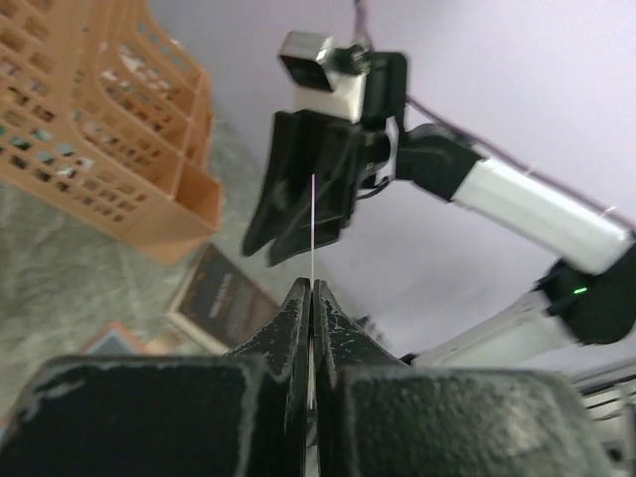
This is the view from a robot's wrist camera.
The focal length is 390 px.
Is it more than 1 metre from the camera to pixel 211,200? no
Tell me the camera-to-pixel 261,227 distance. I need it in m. 0.308 metres
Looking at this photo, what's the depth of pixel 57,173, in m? 0.363 metres
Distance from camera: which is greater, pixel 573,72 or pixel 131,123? pixel 573,72
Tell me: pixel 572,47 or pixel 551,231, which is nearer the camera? pixel 551,231
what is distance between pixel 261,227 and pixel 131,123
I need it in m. 0.222 metres
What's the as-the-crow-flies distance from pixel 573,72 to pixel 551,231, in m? 0.407 metres
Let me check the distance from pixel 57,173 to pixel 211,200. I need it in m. 0.165 metres
